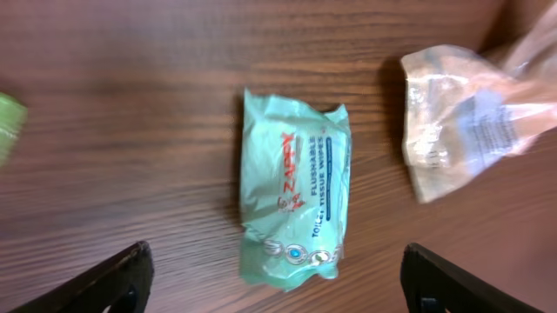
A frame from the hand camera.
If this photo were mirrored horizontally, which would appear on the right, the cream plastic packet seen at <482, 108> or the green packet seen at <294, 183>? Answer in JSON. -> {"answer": "the green packet"}
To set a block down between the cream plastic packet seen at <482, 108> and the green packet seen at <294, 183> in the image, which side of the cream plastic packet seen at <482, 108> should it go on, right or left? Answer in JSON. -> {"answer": "left"}
